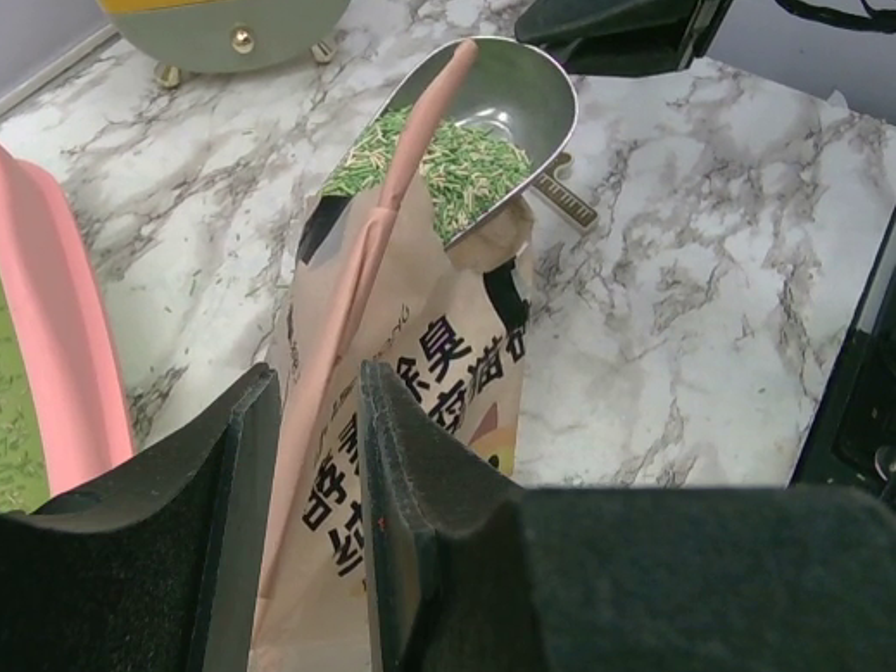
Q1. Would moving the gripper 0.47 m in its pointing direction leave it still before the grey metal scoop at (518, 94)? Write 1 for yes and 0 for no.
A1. 0

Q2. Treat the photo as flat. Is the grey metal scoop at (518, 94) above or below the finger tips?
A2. above

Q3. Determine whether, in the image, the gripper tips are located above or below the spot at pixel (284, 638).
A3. above

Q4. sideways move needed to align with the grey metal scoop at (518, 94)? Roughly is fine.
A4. 0.09 m right

